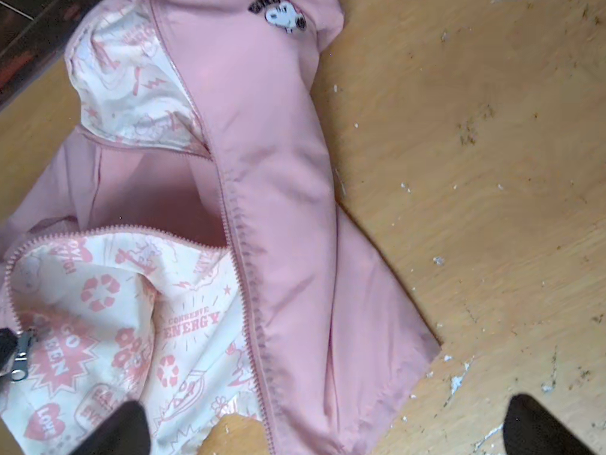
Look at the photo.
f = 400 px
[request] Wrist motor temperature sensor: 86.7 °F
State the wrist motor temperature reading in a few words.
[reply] 86.7 °F
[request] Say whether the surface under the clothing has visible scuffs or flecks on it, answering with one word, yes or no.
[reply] Yes
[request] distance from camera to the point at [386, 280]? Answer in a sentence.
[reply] Measured from the camera, the point at [386, 280] is 34.4 cm away.
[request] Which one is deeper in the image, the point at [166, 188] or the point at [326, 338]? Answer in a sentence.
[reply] When the point at [326, 338] and the point at [166, 188] are compared by camera distance, the farther is the point at [166, 188].
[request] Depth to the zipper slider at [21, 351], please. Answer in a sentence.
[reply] Along the camera's viewing axis, the zipper slider at [21, 351] is 30.4 cm out.
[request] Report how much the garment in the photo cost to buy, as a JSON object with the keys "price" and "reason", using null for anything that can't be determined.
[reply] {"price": null, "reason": "The photo doesn't show what the garment cost."}
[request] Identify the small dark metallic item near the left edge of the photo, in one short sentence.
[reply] It is a zipper slider with its pull.
